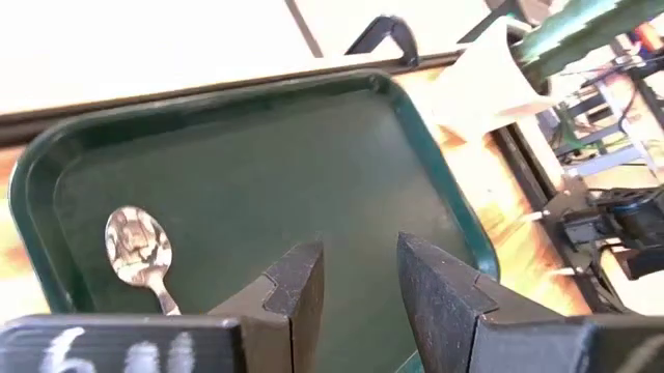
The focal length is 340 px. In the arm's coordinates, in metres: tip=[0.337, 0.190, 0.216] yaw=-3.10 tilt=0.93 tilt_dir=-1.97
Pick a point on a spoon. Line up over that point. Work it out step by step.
Spoon: at (139, 252)
Spot straight below the gripper: (217, 314)
Error right in the image ≈ -0.069 m
Error up in the image ≈ 0.041 m
Image right, in the arm's axes = (cos(yaw), sin(yaw)) = (cos(-3.10), sin(-3.10)) = (-0.999, -0.042)
Image up, in the arm's axes = (-sin(yaw), cos(yaw)) = (0.042, -0.999)
Move = error right × image right + error up × image up = -0.069 × (-0.999, -0.042) + 0.041 × (0.042, -0.999) = (0.071, -0.038) m
Target = tip + move = (0.337, 0.190) + (0.071, -0.038) = (0.408, 0.152) m
Length of the move = √(0.071² + (-0.038)²) = 0.081 m
Lined up to begin with (within 0.02 m)? 0.081 ≥ 0.02, so no
